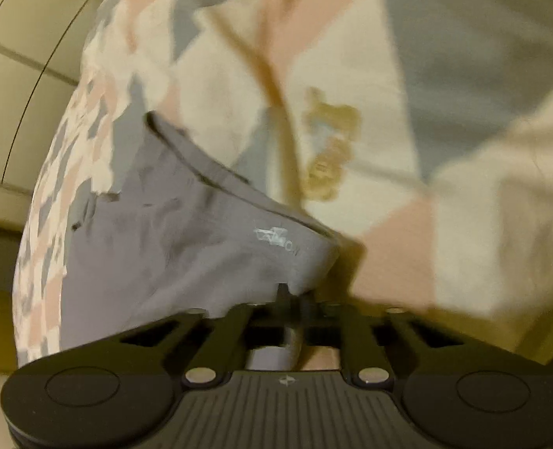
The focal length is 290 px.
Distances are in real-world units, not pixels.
Question: What distance separates the spot at pixel (325, 168) from the spot at pixel (490, 342)? Tell me briefly.
Answer: Roughly 142mm.

Question: what's the real distance the spot at pixel (495, 49) to the spot at pixel (525, 305)
Answer in a sentence.
Answer: I'd say 131mm.

Question: Which is more close to camera, the spot at pixel (325, 168) or the spot at pixel (495, 49)? Tell me briefly.
Answer: The spot at pixel (495, 49).

Question: Distance of the spot at pixel (525, 305) from the lens? Tell me briefly.
Answer: Somewhere near 102mm.

Question: From where this photo was taken, how far away is the spot at pixel (490, 342)? Tell me briefly.
Answer: Somewhere near 109mm.

Question: the depth at the spot at pixel (161, 131)? Tell me briefly.
Answer: Roughly 286mm.

Question: distance camera the spot at pixel (38, 255)
Tell me briefly.
Answer: Depth: 712mm.

